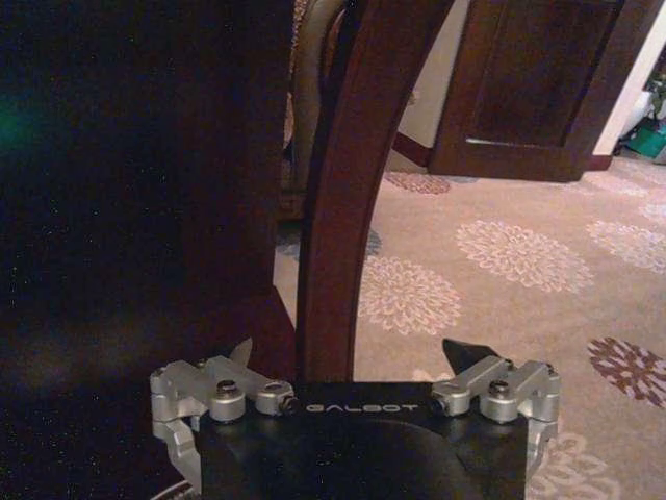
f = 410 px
Operator: Pick the nearer of the surface at (444, 292) and the surface at (567, 253).
Robot: The surface at (444, 292)
Operator: How much depth separates the surface at (510, 272) from the surface at (498, 222), in m? Round it.
Robot: 0.3 metres
Operator: Is the surface at (603, 58) more remote from the camera than the surface at (487, 251)?
Robot: Yes
Operator: In three-dimensional space, how far apart are the surface at (444, 292) and the surface at (510, 272), in m? Round it.
Robot: 0.3 metres
Operator: Does the gap between the lens and the surface at (500, 140) exceed 4 metres?
Robot: No
